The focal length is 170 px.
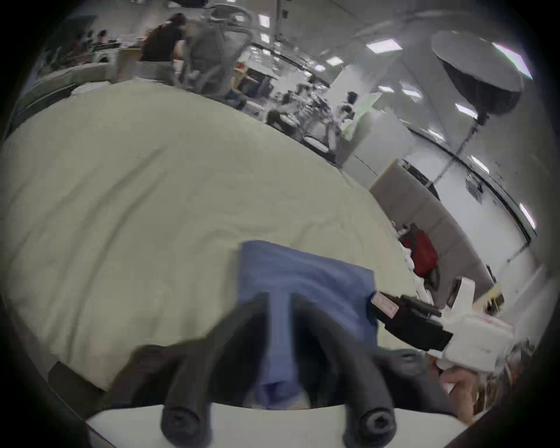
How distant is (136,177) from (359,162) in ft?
11.413

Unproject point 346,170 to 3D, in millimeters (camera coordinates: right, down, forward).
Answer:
(1330, -1097, 3075)

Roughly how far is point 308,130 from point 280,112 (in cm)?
78.1

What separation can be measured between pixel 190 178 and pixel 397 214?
1.175m

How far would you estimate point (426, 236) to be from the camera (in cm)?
65.8

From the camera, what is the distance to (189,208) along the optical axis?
0.220 meters

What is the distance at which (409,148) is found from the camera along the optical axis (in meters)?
2.492

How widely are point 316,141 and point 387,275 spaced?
9.387 feet

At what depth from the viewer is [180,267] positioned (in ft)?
0.523

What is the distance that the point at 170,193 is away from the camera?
215 millimetres

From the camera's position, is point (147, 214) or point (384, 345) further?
point (384, 345)

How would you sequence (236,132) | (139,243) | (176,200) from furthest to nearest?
(236,132), (176,200), (139,243)

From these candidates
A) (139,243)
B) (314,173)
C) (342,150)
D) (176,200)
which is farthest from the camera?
(342,150)

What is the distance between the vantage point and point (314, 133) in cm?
333.2

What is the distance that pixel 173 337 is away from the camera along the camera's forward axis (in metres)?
0.110

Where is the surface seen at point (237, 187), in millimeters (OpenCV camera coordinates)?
(-84, -72, 316)

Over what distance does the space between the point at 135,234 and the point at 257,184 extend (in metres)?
0.270

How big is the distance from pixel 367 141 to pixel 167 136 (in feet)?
10.871

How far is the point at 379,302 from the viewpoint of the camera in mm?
181

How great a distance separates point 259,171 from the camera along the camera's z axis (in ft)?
1.361

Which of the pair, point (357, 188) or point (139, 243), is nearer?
point (139, 243)

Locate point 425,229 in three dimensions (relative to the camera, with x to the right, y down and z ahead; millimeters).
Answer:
(850, 32, 732)

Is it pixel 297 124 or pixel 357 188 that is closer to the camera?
pixel 357 188
